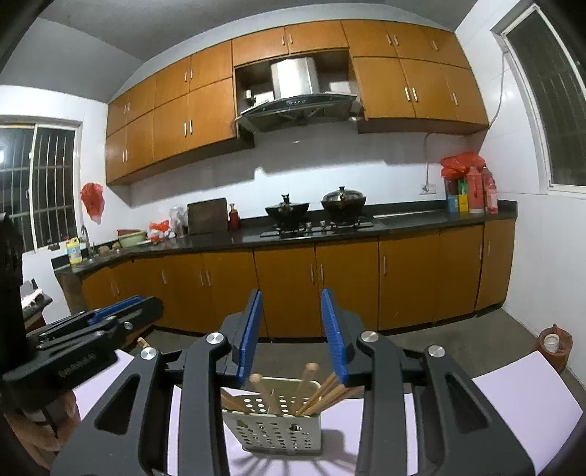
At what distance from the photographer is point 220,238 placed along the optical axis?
1.69 metres

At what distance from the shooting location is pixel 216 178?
6.538ft

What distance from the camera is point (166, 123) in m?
1.57

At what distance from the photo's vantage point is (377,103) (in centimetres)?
132.8

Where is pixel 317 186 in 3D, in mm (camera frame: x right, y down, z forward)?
(206, -435, 1871)

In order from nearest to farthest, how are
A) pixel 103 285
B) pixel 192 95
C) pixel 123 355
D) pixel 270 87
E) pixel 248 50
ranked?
pixel 123 355, pixel 103 285, pixel 248 50, pixel 192 95, pixel 270 87

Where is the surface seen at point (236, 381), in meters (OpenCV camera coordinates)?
(-0.019, 0.048, 0.063)

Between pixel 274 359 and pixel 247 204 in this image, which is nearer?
pixel 274 359

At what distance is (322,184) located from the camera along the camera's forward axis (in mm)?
1862

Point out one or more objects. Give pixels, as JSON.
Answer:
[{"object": "wooden utensils", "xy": [306, 380]}]

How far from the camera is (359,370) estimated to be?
0.07 metres

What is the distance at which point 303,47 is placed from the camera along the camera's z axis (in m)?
1.30

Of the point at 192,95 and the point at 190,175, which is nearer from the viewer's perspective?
the point at 192,95

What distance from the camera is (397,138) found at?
1696 millimetres

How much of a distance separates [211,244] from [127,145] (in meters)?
1.46

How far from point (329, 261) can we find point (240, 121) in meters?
1.19

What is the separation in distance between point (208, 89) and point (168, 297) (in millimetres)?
1744

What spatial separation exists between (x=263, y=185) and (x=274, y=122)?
0.56 metres
